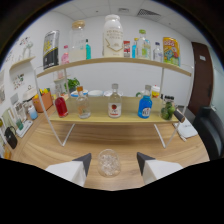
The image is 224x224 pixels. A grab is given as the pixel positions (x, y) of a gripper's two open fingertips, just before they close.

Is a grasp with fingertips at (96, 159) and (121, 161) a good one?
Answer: Yes

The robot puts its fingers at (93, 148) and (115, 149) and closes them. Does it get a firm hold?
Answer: No

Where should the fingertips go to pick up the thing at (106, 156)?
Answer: [[94, 165], [122, 162]]

